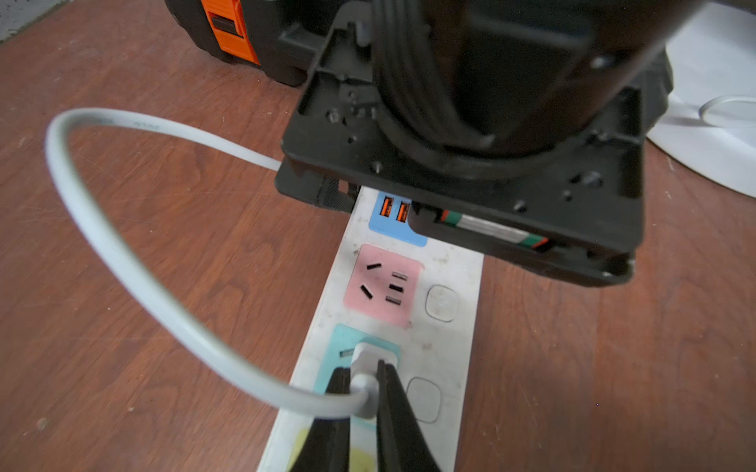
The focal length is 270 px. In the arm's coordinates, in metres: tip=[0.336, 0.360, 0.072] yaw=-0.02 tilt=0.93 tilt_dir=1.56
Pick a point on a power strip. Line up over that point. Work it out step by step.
Power strip: at (429, 343)
Spot straight below the gripper: (369, 384)
Offset right in the image ≈ 0.029 m
Offset up in the image ≈ 0.017 m
Image right, in the arm's axes = (cos(yaw), sin(yaw)) = (cos(-0.02), sin(-0.02)) = (1.000, -0.020)
Image up, in the arm's axes = (-sin(yaw), cos(yaw)) = (0.020, 1.000)
Move = offset right × image right + offset up × image up = 0.029 × (1.000, -0.020) + 0.017 × (0.020, 1.000) = (0.029, 0.016) m
Target = tip + move = (0.336, 0.360) + (0.029, 0.016) = (0.365, 0.376) m
Distance to move = √(0.029² + 0.016²) = 0.033 m
Lined up already (within 0.02 m)? 0.033 ≥ 0.02, so no
